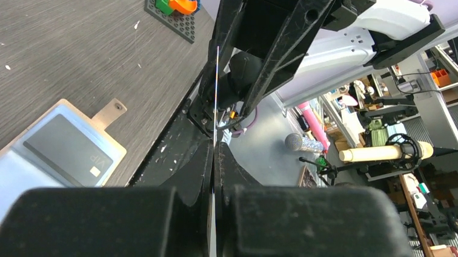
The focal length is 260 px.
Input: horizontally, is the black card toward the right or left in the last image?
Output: left
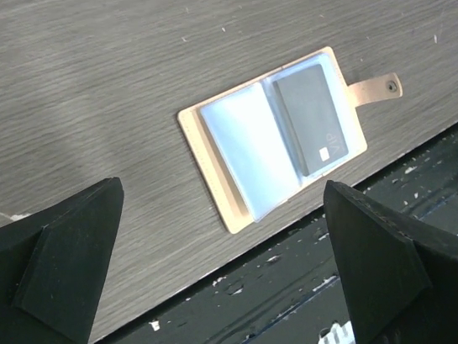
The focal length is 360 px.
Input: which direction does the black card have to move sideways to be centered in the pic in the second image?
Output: left
